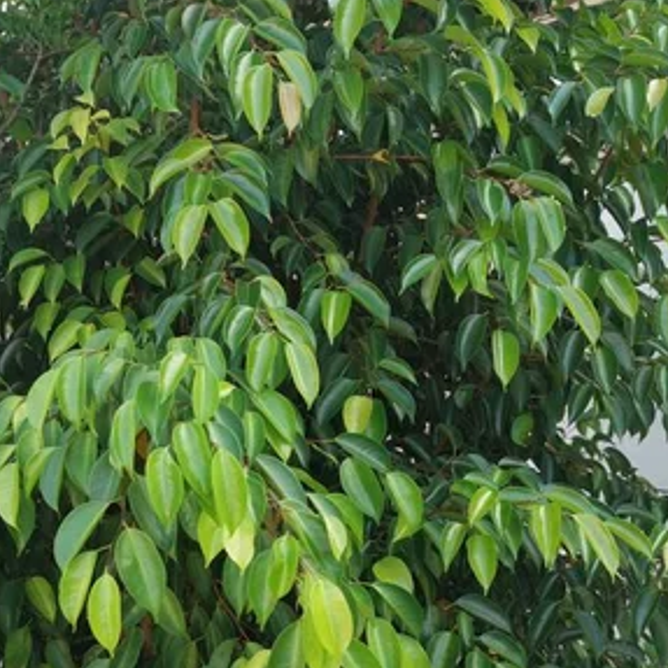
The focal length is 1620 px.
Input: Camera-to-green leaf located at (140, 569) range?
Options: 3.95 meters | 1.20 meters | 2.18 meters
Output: 1.20 meters
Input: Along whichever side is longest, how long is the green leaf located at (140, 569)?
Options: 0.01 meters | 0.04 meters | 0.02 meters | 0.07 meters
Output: 0.07 meters
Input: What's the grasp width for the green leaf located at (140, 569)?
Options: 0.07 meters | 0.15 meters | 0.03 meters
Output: 0.03 meters
